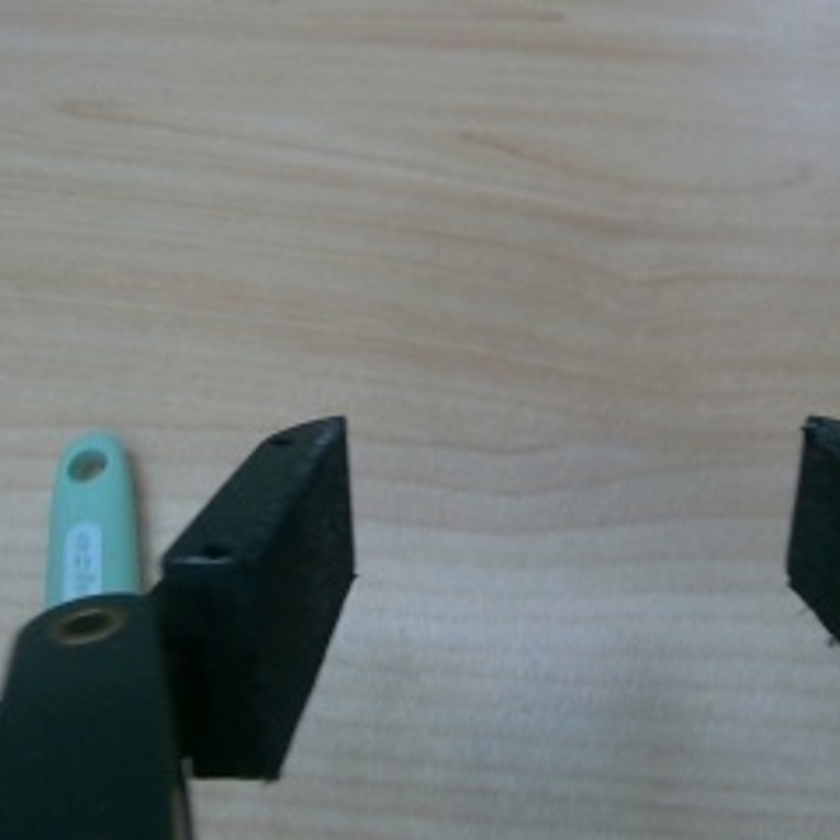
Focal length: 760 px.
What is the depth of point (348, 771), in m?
0.138
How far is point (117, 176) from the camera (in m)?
0.205
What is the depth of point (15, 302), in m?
0.185
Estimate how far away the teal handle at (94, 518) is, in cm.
14.7
